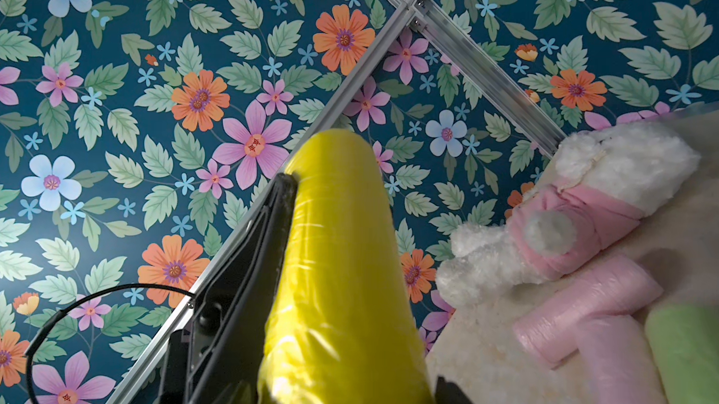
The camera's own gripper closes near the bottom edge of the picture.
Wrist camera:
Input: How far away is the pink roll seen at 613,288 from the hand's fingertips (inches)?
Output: It measures 14.3 in.
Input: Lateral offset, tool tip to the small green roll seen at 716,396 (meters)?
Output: Something like 0.254 m right.
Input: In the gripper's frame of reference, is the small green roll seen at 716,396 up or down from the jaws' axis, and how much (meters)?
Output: You'd move 0.109 m down.
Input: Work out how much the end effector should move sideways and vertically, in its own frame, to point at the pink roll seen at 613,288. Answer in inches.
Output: Go 11.0 in right and 4.6 in down.
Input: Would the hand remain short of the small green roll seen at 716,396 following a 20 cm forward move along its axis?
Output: no
